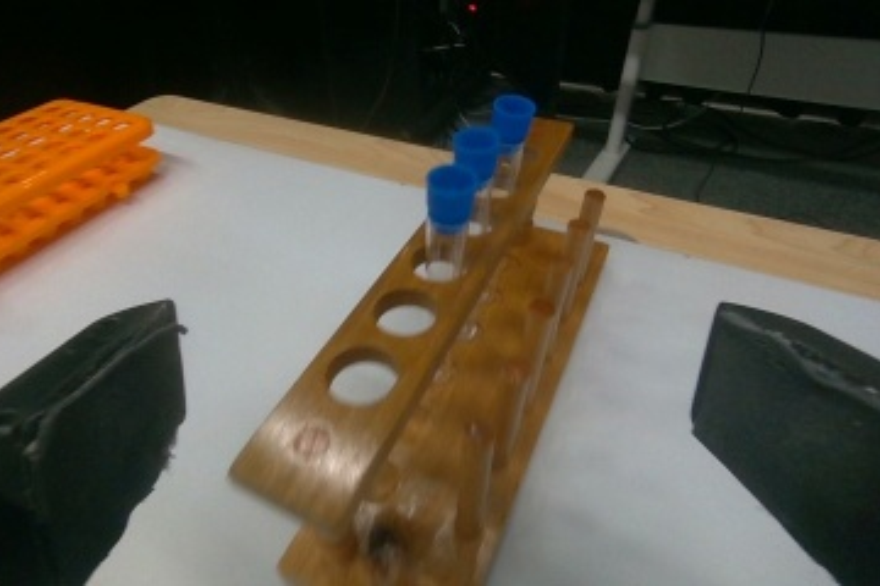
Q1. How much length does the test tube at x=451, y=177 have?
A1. about 41 millimeters

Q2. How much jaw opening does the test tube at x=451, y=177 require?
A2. about 13 millimeters

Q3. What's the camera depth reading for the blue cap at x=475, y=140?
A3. about 193 millimeters

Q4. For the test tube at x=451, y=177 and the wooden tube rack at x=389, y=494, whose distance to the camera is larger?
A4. the wooden tube rack

